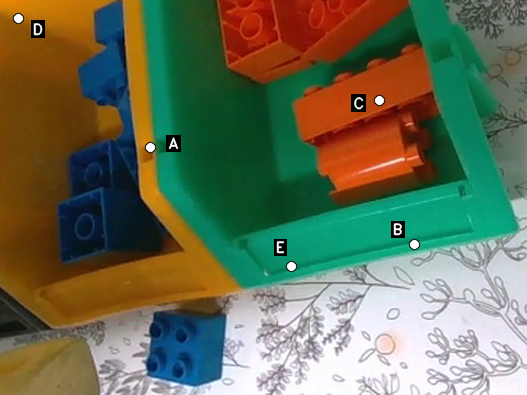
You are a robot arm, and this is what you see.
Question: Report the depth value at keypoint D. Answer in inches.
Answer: Around 12.6 in

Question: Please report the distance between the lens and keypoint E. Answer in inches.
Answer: Around 9.4 in

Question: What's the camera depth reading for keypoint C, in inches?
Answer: Around 8.8 in

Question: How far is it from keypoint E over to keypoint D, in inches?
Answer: Around 8.3 in

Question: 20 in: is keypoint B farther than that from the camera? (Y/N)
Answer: N

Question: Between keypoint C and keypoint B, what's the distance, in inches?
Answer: Around 2.3 in

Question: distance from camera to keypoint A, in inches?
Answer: Around 9.0 in

